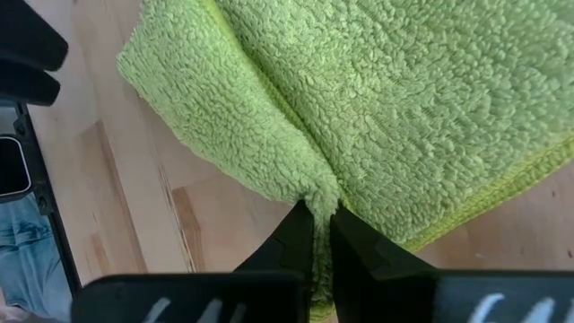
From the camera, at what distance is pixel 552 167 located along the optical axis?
79 mm

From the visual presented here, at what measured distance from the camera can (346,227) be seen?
0.08 metres

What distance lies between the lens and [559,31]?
0.243 ft

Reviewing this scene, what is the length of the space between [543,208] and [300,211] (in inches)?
2.72

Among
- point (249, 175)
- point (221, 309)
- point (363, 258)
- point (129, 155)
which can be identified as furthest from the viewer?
point (129, 155)

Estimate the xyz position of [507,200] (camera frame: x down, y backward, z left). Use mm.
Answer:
(11, -86, -65)

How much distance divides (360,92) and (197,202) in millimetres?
94

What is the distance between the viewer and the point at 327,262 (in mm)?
90

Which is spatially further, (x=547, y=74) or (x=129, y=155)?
(x=129, y=155)

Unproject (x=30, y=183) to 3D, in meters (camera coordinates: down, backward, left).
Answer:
(0.016, -0.218, 0.195)

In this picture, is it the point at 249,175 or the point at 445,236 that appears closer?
the point at 445,236

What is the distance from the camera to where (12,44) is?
80 mm

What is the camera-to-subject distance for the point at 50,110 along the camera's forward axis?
20.9 centimetres

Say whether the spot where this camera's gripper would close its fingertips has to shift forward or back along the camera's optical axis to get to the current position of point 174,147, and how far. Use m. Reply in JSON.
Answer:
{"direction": "forward", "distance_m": 0.039}

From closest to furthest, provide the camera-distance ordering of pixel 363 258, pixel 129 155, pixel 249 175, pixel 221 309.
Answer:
pixel 221 309
pixel 363 258
pixel 249 175
pixel 129 155

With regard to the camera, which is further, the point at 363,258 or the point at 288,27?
the point at 288,27

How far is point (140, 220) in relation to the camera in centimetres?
17.1

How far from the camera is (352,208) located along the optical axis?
107 mm

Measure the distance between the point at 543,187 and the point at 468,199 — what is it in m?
0.02

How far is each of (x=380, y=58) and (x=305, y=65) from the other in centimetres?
2.7

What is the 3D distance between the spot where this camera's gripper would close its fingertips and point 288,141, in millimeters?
29

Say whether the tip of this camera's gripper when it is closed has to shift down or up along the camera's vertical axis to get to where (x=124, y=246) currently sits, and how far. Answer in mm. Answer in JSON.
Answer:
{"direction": "down", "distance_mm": 35}

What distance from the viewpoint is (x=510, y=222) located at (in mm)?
85

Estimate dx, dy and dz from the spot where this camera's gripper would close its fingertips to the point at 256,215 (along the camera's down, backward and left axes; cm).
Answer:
(0.5, -1.9, 2.4)

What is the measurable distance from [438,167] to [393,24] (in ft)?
0.16

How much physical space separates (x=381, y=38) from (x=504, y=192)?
0.200 ft

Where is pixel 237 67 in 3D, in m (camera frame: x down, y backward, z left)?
(-0.038, -0.116, 0.020)
